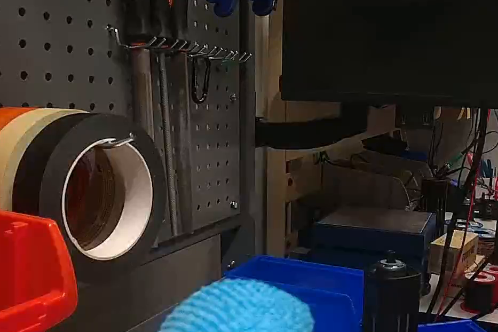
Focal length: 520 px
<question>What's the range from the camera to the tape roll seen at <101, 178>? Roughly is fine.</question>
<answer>~15 inches</answer>
